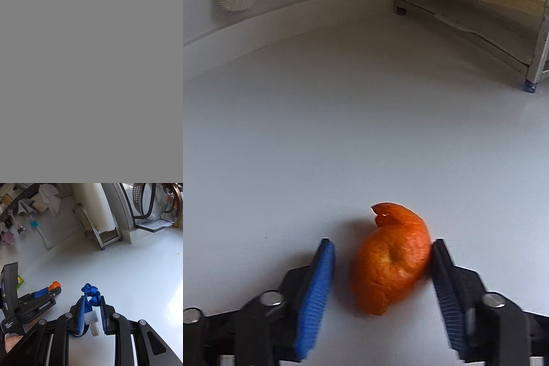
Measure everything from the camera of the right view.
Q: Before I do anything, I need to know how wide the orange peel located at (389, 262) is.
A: approx. 3.0 cm
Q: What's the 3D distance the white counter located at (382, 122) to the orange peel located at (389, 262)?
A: approx. 10.8 cm
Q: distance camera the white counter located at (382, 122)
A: approx. 18.9 cm
